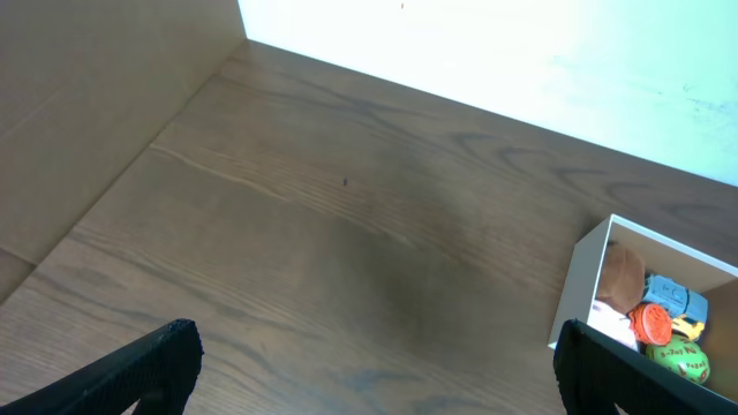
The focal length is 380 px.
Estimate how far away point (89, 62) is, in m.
0.519
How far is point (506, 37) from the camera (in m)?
0.622
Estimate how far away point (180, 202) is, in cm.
61.9
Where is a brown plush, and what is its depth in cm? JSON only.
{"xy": [624, 269], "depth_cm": 50.1}
